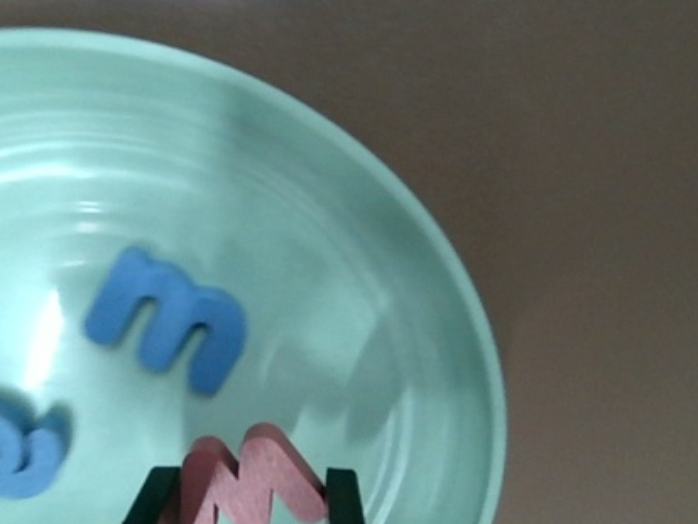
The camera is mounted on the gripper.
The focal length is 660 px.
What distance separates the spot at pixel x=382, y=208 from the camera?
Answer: In this image, the depth of the spot at pixel x=382, y=208 is roughly 14.1 centimetres.
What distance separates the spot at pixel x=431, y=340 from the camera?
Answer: In this image, the depth of the spot at pixel x=431, y=340 is roughly 16.3 centimetres.
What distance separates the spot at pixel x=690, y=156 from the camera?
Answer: In this image, the depth of the spot at pixel x=690, y=156 is roughly 17.5 centimetres.
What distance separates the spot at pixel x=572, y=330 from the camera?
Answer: In this image, the depth of the spot at pixel x=572, y=330 is roughly 18.5 centimetres.
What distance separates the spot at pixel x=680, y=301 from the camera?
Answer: In this image, the depth of the spot at pixel x=680, y=301 is roughly 18.7 centimetres.
